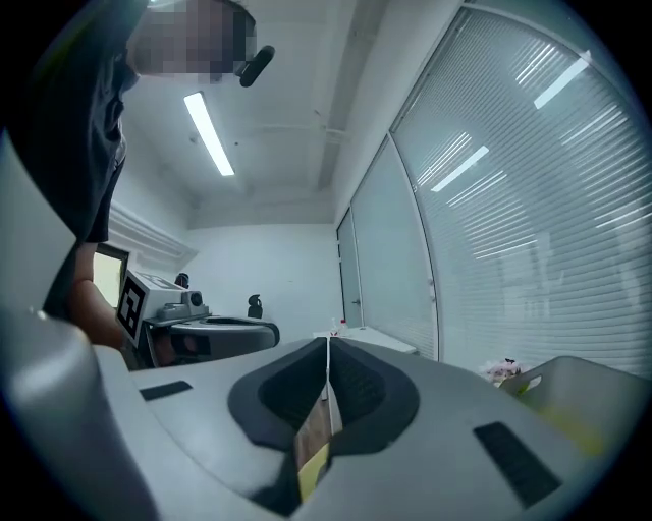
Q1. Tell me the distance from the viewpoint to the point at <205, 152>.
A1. 175.7 centimeters

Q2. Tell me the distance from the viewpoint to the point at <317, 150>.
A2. 214.9 centimeters

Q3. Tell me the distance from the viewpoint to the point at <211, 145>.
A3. 124.5 centimeters

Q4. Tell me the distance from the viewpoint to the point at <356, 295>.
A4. 196.8 centimeters

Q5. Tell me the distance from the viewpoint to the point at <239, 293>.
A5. 243.0 centimeters

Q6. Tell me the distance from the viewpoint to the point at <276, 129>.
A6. 178.3 centimeters

